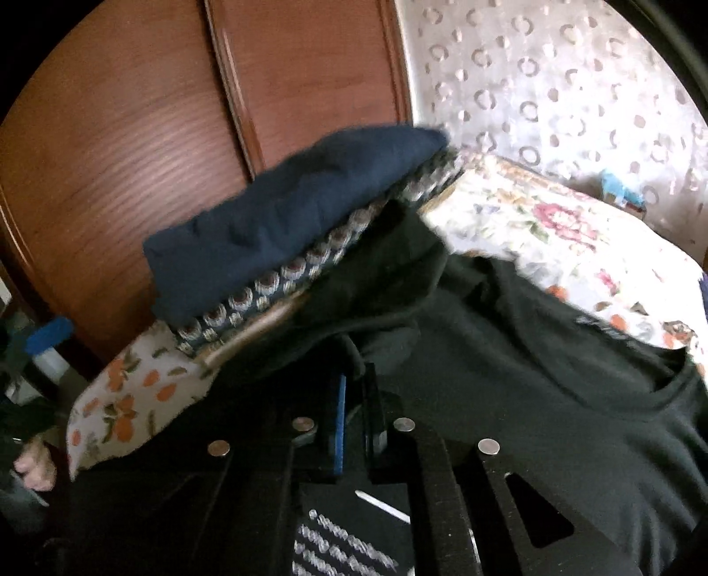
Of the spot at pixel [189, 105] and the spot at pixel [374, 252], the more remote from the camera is the spot at pixel [189, 105].
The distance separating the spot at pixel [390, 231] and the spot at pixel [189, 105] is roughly 0.660 m.
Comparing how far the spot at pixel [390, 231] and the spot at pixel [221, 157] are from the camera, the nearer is the spot at pixel [390, 231].
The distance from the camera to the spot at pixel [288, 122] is 0.641 m.
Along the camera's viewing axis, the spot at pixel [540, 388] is 0.147 m out.
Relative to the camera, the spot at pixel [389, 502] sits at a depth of 0.121 m.
